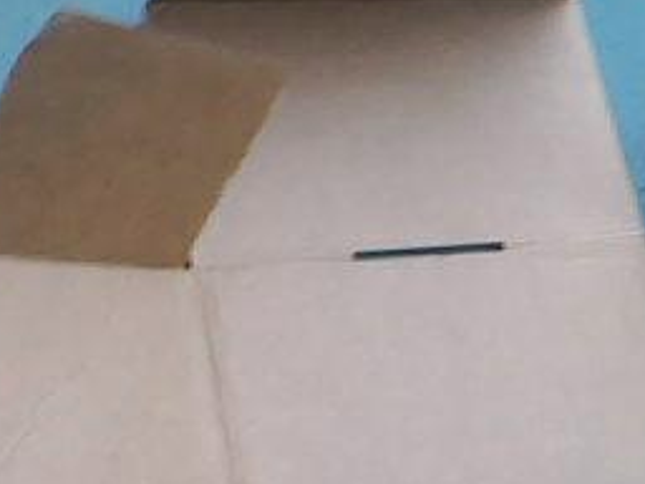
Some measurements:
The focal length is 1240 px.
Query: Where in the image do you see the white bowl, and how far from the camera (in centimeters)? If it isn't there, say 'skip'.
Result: skip
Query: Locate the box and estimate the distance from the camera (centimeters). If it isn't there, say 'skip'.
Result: (479,427), 44 centimetres
